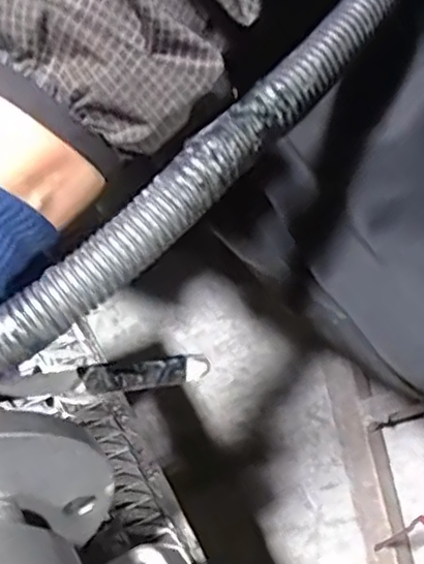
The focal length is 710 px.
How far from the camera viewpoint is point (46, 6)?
0.254 meters

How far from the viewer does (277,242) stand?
38.3 centimetres

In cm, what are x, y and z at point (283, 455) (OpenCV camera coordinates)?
(6.9, 16.7, 66.8)

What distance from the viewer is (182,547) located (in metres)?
0.429

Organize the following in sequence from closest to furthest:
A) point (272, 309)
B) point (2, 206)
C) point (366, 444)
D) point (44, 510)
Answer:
point (2, 206) < point (44, 510) < point (366, 444) < point (272, 309)

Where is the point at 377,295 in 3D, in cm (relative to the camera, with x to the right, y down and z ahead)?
(8.4, 0.9, 36.9)

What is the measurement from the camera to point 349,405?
659 mm

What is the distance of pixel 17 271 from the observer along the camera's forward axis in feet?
0.895

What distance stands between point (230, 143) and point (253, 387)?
0.459 meters

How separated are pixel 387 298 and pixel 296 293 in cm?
5.0

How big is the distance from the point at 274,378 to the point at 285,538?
0.521 feet

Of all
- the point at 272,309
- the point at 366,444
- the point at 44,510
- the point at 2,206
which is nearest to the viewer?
the point at 2,206

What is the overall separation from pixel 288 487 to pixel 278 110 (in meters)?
0.454

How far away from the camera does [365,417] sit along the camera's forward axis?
0.651 metres

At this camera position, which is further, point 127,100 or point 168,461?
point 168,461

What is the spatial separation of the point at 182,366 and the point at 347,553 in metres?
0.368

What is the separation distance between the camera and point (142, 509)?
437 millimetres

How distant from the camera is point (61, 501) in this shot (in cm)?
31.9

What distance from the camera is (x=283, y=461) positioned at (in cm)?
66.5

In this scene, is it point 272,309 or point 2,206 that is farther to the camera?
point 272,309

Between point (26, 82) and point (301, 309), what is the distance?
0.641ft

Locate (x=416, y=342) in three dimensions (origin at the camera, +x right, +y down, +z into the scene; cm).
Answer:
(10.3, 3.2, 36.5)
